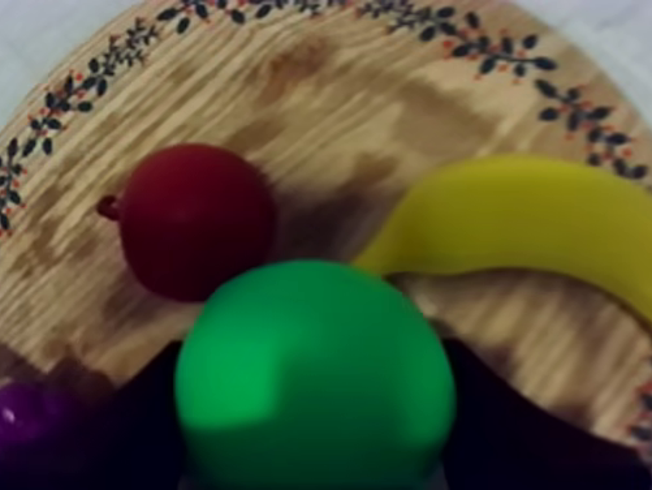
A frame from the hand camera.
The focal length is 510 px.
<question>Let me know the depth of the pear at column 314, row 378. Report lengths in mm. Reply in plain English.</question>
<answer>The pear at column 314, row 378 has a depth from the camera of 96mm.</answer>
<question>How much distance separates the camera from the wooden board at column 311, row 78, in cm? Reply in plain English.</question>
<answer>Relative to the camera, the wooden board at column 311, row 78 sits at a depth of 17.4cm.</answer>
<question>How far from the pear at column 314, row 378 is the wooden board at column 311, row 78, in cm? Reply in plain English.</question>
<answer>The real-world distance between the wooden board at column 311, row 78 and the pear at column 314, row 378 is approximately 11.6cm.</answer>
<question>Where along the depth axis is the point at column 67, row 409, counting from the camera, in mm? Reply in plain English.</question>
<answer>The range from the camera to the point at column 67, row 409 is 135mm.</answer>
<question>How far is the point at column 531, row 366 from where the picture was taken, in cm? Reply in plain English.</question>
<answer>Along the camera's viewing axis, the point at column 531, row 366 is 15.0cm out.</answer>
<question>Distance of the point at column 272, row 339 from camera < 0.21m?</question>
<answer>yes</answer>
